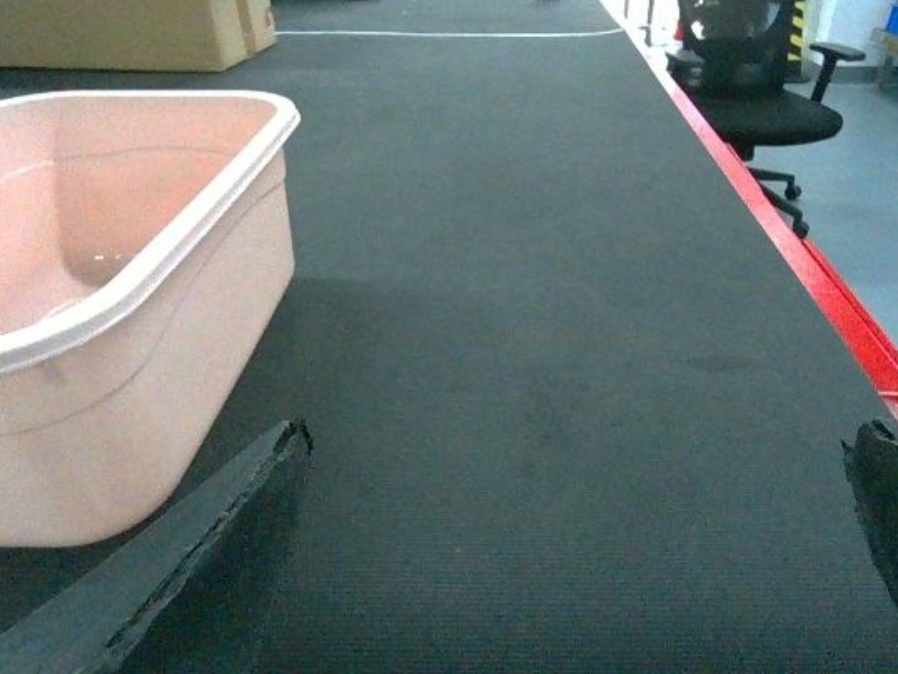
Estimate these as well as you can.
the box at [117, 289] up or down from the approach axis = Down
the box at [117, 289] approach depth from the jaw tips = 151 mm
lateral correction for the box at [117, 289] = Left
